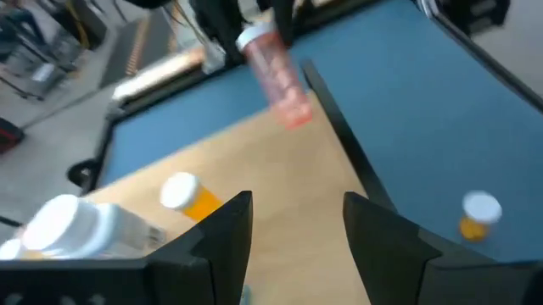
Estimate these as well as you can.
Question: Trimming a strip off just one side edge, which side, left or right, would you crop to cut out the pink bottle located at (276, 71) but keep the orange bottle located at (191, 196)?
Answer: right

Question: Suppose the larger white bottle located at (72, 228) and a cup placed at the exact middle of the image trade positions. Which way does the cup travel, left or right?
Answer: left

Question: If the larger white bottle located at (72, 228) tows the orange bottle located at (191, 196) behind it, which way is the pair heading in the image, right or left?
Answer: left

